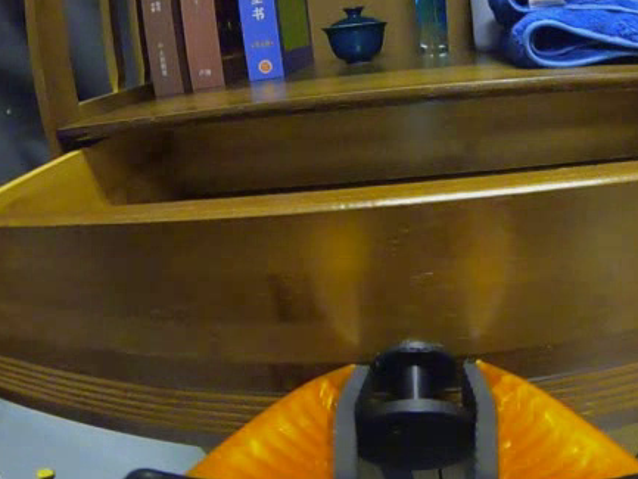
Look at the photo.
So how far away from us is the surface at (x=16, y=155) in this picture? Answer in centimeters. Maybe 105.6 cm.
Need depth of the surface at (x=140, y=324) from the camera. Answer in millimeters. The depth is 161 mm.
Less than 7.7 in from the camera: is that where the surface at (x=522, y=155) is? No
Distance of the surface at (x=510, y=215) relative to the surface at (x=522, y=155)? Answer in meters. Roughly 0.272 m in a straight line.
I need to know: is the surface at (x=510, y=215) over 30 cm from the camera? No
